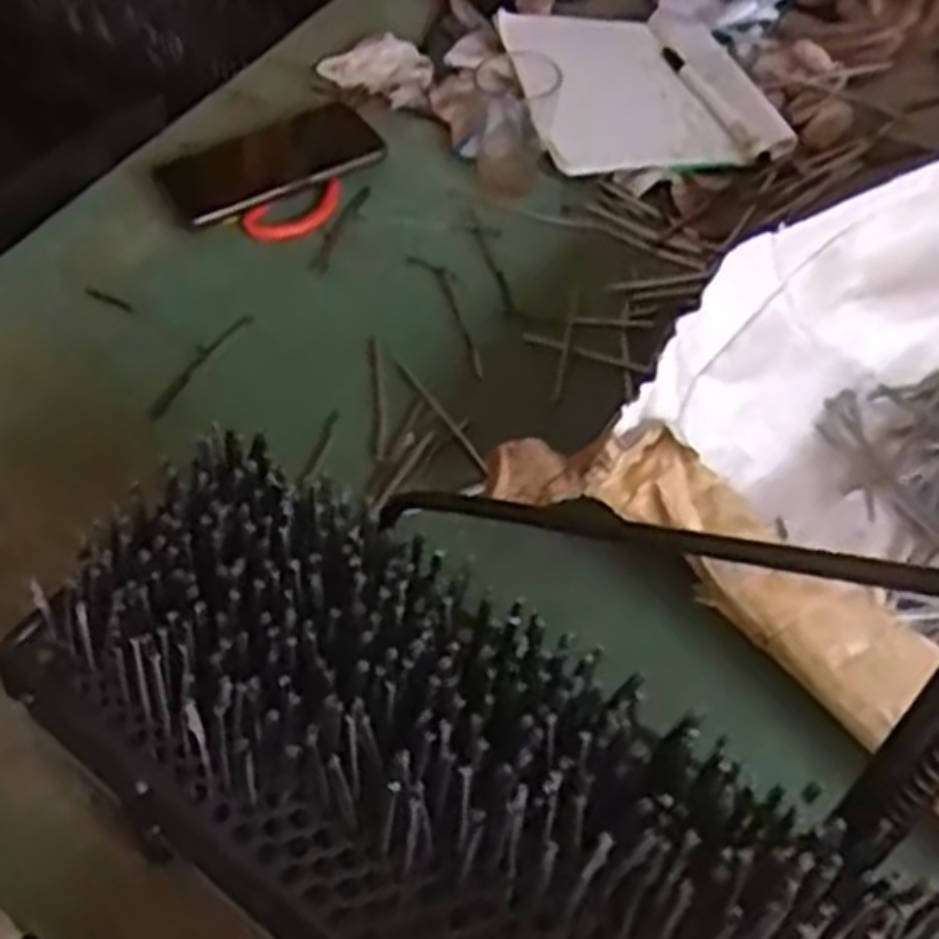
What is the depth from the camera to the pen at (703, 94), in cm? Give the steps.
Opposite edges: (663, 47), (753, 151)
Actual span across the view ~ 10.2 cm
Span in pixels = sqrt((753 - 663)**2 + (151 - 47)**2) = 138 px
Focal length ~ 1080 px
Distance = focal length * actual span / span in pixels = 1080 * 10.2 / 138 = 79.8 cm
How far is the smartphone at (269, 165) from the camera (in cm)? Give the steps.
Opposite edges: (167, 201), (370, 124)
Actual span across the view ~ 15.5 cm
Span in pixels = sqrt((370 - 167)**2 + (201 - 124)**2) = 217 px
Distance = focal length * actual span / span in pixels = 1080 * 15.5 / 217 = 77.1 cm
